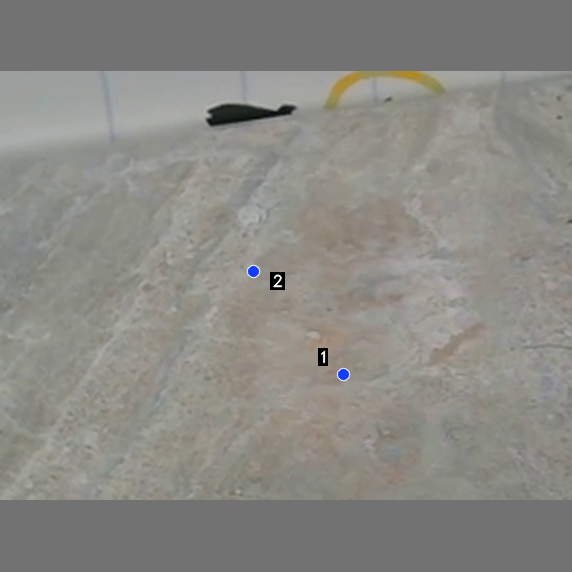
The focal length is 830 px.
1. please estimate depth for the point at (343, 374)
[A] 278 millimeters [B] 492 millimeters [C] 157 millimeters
[A] 278 millimeters
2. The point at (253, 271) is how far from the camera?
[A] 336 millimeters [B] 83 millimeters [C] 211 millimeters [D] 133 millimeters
[A] 336 millimeters
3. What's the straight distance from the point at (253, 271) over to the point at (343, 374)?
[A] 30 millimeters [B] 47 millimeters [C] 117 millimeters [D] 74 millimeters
[D] 74 millimeters
